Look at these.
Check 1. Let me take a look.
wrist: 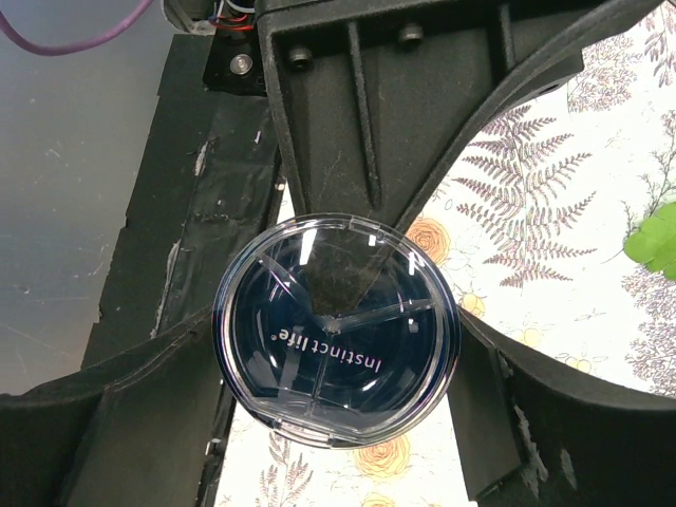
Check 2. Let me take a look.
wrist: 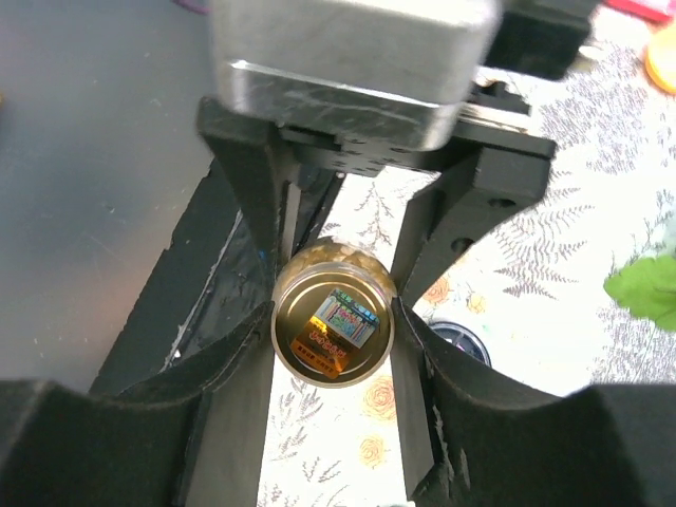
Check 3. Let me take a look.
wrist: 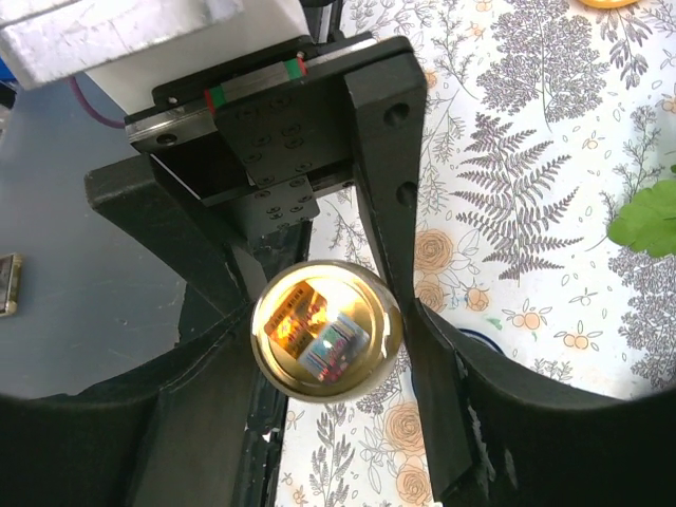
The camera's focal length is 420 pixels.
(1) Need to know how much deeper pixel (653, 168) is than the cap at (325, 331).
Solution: 208 mm
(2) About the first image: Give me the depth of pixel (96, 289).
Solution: 336 mm
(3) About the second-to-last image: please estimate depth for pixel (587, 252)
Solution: 367 mm
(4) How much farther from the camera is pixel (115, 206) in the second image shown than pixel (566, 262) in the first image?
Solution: 124 mm
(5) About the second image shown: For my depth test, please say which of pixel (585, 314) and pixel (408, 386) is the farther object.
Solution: pixel (585, 314)
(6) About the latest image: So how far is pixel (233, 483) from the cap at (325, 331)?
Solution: 48 mm
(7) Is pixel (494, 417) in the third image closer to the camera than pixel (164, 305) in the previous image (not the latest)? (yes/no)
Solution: yes
